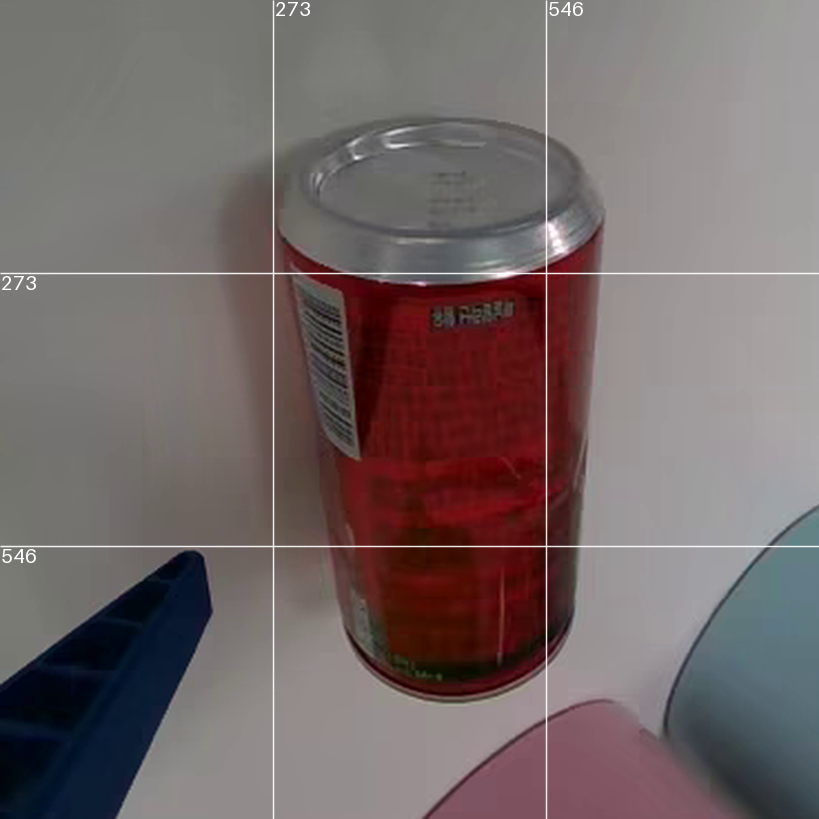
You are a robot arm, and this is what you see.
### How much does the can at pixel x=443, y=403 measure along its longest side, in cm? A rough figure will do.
Approx. 11 cm.

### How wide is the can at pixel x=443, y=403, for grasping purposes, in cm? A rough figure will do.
Approx. 5 cm.

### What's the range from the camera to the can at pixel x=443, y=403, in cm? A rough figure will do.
Approx. 13 cm.

